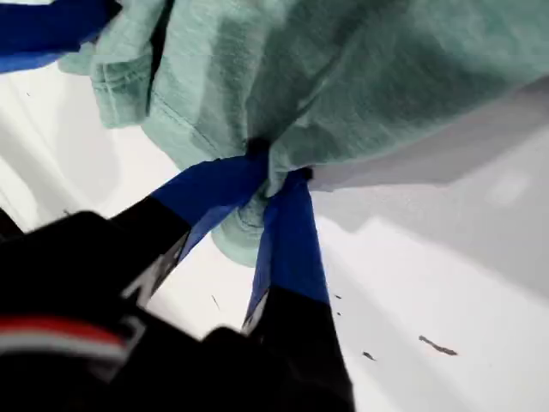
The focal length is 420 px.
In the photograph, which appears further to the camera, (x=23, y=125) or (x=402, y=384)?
(x=23, y=125)

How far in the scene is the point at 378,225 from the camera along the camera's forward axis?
0.151m

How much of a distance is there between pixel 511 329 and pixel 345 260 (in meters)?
0.062

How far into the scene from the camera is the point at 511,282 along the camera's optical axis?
0.436 feet

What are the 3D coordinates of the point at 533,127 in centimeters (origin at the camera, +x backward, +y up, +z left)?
(-10.5, 1.9, -6.5)

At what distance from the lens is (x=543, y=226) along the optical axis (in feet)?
0.385

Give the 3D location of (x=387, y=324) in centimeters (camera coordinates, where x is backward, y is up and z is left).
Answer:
(-18.0, -5.0, -4.9)

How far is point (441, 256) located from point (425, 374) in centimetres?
6.9

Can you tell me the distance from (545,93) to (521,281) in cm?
6.0

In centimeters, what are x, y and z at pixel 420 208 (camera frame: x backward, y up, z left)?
(-13.7, -0.1, -4.8)

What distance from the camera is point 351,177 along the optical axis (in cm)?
14.7

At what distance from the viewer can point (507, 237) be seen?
0.411 feet

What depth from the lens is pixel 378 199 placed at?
0.145 m

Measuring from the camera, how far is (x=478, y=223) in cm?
12.8

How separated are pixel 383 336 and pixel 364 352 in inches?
0.79

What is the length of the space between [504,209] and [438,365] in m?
0.084

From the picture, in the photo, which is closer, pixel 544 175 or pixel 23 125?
pixel 544 175

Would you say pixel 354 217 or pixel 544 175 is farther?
pixel 354 217

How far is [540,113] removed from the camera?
0.336 ft

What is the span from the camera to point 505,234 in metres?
0.125

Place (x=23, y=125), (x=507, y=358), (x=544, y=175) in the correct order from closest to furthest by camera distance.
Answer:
(x=544, y=175)
(x=507, y=358)
(x=23, y=125)

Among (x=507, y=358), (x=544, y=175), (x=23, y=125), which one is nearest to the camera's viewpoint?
(x=544, y=175)
